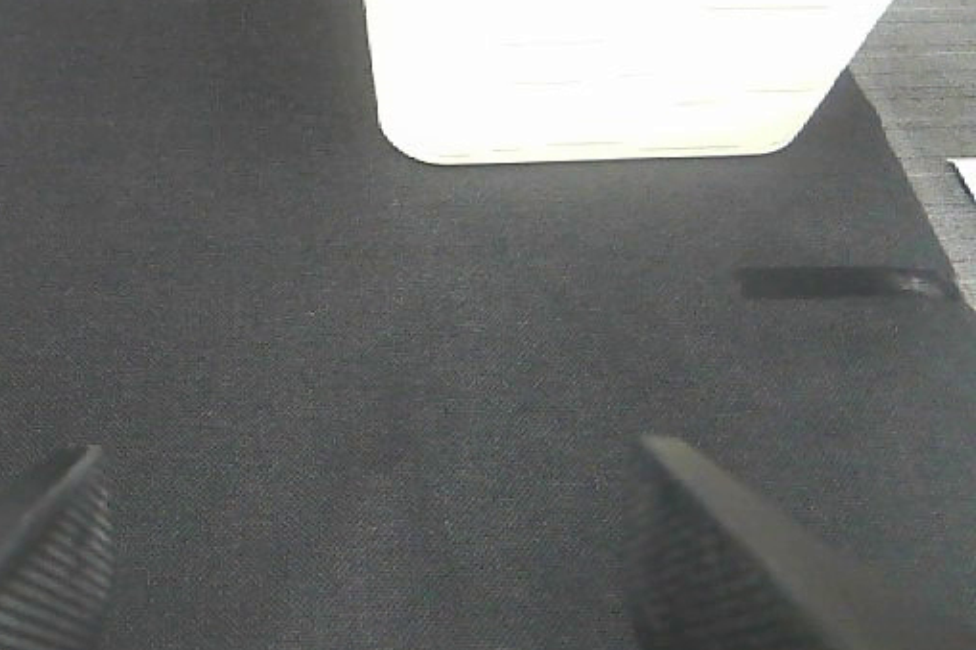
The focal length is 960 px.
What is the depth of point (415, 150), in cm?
46.1
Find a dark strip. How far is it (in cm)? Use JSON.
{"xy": [760, 280], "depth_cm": 43.3}
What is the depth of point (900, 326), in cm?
42.0
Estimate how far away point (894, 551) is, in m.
0.359
